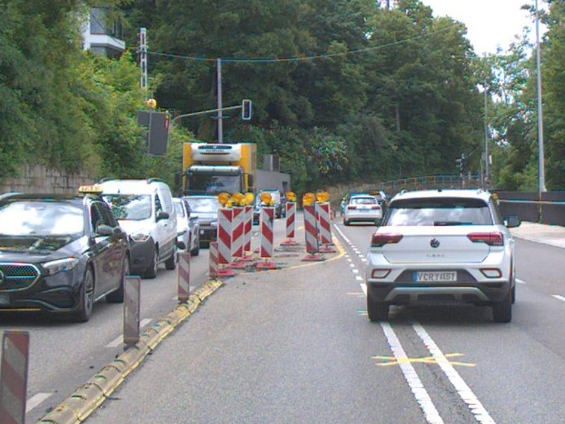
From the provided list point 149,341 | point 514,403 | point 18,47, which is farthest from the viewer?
point 18,47

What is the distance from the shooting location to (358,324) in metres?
15.7

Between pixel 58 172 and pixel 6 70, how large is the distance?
560 centimetres

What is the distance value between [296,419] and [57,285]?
692 cm

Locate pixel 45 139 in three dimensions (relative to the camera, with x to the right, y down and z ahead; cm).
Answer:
(-566, -167, 3136)

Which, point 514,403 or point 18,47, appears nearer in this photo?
point 514,403

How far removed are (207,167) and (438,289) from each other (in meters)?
35.0

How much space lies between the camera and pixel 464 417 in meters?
9.04

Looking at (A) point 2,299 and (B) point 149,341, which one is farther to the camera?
(A) point 2,299

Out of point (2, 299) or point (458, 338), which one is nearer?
point (458, 338)

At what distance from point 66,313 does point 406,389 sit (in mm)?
6080

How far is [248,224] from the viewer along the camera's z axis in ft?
101

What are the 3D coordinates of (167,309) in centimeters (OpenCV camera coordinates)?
(-154, 125, 1759)

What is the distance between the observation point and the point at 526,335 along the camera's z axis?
14157mm

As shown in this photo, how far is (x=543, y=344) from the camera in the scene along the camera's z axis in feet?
43.6

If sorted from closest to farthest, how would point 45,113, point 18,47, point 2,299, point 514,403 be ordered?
point 514,403 < point 2,299 < point 18,47 < point 45,113

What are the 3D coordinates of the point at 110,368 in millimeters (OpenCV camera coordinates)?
(-1533, 1328, 11699)

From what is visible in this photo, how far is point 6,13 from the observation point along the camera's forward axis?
101ft

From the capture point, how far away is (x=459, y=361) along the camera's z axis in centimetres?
1202

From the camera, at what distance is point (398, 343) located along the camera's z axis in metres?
13.5

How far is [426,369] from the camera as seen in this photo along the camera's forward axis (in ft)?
37.8

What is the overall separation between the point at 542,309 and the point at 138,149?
3284 cm

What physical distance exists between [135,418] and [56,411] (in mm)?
625
